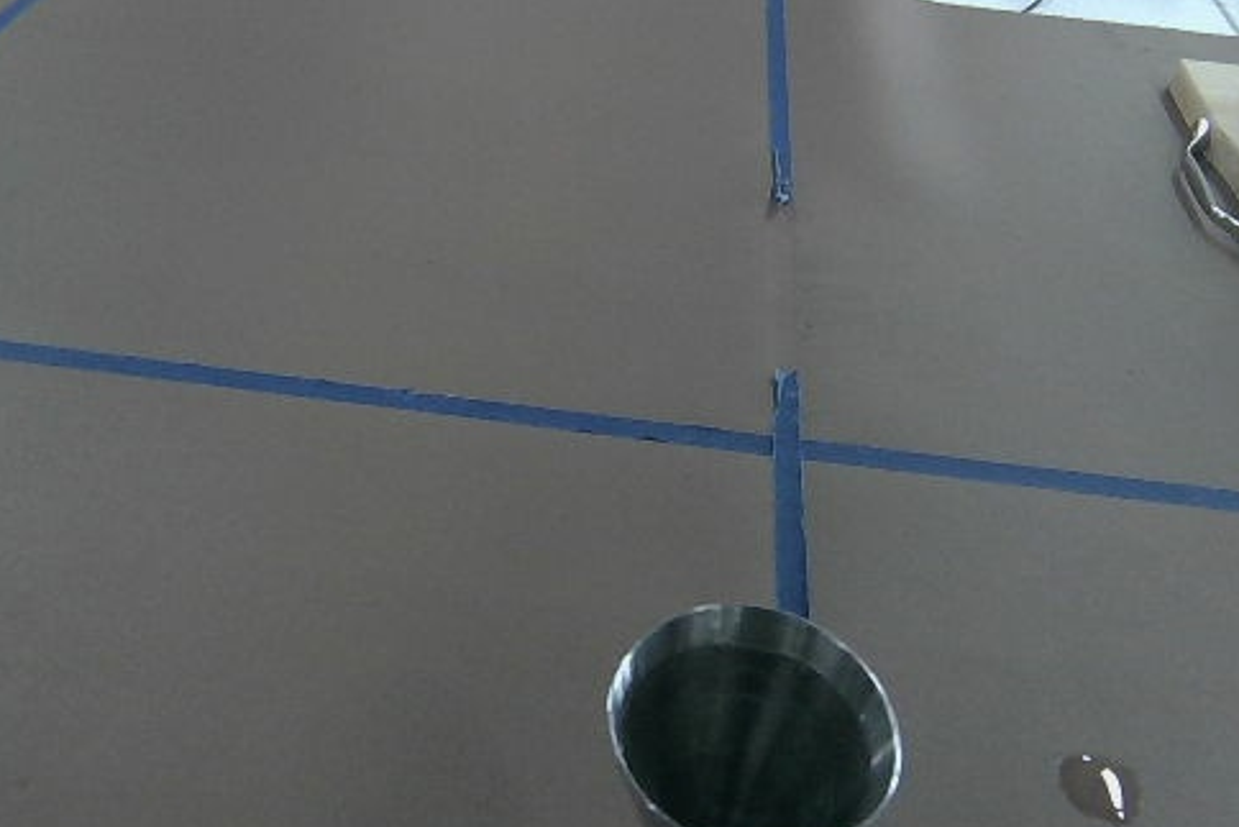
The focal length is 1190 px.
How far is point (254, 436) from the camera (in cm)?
40.1
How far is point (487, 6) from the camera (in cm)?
66.6
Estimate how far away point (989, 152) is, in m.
0.582
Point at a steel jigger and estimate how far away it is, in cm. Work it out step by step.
Location: (753, 730)
Opposite edges: (630, 790), (878, 810)
Span in the image = sqrt((878 - 630)^2 + (810 - 790)^2) = 249 px
Real span ≈ 4.3 cm
Depth = focal length * real span / span in the image = 1190 * 4.3 / 249 = 20.6 cm
